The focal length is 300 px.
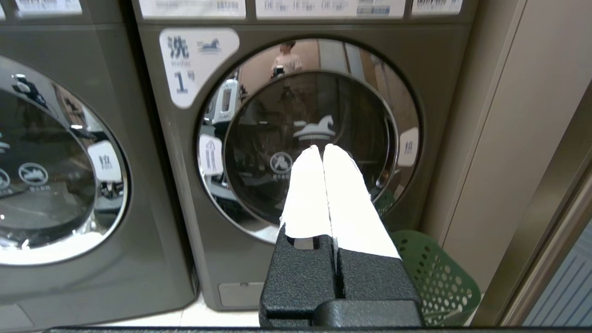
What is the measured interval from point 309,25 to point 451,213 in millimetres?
639

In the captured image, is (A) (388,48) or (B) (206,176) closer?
(A) (388,48)

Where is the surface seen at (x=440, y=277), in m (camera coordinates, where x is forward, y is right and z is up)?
(0.834, 0.406, -0.307)

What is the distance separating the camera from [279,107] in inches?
25.53

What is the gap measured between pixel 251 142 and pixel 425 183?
0.478 meters

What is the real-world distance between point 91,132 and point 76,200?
0.192 meters

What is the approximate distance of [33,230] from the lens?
737 millimetres

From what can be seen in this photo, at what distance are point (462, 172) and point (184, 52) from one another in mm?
715

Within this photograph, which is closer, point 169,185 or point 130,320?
point 169,185

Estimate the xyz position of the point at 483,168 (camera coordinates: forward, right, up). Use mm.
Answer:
(764, 482, -2)

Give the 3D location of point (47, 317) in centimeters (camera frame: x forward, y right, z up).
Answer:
(88.4, -73.6, -44.2)

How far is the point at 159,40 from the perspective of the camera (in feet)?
1.826

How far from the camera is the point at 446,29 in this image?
600mm

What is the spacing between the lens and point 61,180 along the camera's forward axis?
0.689 m

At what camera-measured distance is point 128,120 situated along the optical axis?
652 mm

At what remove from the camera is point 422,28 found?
0.591 meters

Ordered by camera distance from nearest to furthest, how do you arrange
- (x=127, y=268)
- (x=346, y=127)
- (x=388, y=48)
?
(x=388, y=48) → (x=346, y=127) → (x=127, y=268)

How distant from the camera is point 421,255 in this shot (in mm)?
883

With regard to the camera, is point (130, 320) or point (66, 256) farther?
point (130, 320)

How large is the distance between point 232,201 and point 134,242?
0.308m

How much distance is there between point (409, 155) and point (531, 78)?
30.4 centimetres

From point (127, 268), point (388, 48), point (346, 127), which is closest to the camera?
point (388, 48)

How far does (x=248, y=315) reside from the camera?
979mm
